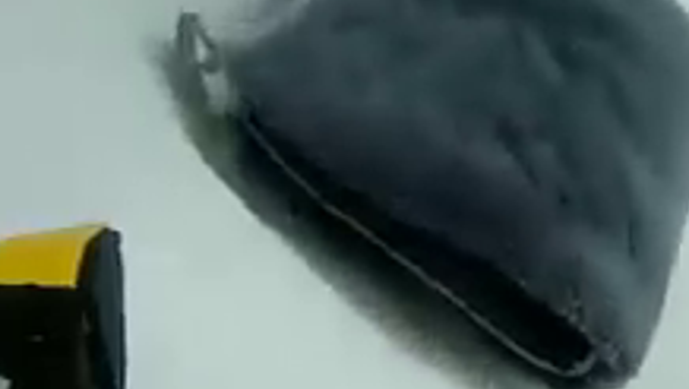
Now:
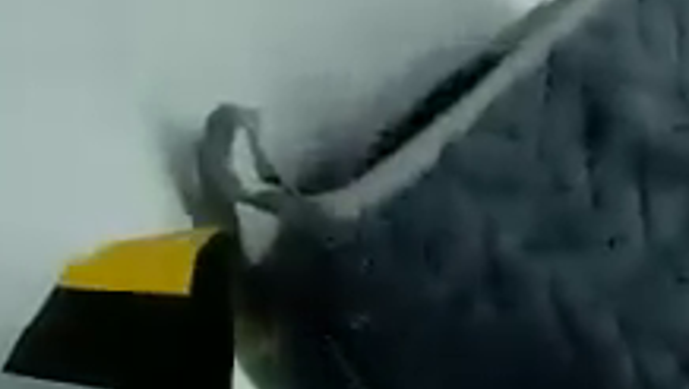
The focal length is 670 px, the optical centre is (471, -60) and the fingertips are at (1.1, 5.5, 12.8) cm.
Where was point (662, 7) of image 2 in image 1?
out of view
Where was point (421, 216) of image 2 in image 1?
[303, 46]
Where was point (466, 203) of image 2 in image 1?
[332, 34]
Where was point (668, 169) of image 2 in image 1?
out of view
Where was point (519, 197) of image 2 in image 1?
[371, 26]
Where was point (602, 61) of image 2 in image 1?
out of view
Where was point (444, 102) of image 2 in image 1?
out of view
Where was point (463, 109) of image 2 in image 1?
out of view
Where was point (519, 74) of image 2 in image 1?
out of view
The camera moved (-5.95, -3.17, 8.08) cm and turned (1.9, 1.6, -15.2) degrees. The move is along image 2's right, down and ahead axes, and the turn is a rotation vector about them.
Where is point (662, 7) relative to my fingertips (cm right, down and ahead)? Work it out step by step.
In image 1: out of view, so can't triangulate
Depth ≈ 19.7 cm
Right of the camera ≈ 5.8 cm
Down from the camera ≈ 2.1 cm
From the fingertips = (right, down, depth) - fingertips = (5.8, 2.1, 19.7) - (1.1, 5.5, 12.8) = (4.7, -3.4, 6.9) cm
Between the fingers? no
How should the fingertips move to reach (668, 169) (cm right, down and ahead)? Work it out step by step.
In image 1: out of view, so can't triangulate
Depth ≈ 16.8 cm
Right of the camera ≈ 5.3 cm
Down from the camera ≈ 6.2 cm
From the fingertips = (right, down, depth) - fingertips = (5.3, 6.2, 16.8) - (1.1, 5.5, 12.8) = (4.2, 0.7, 4.0) cm
Between the fingers? no
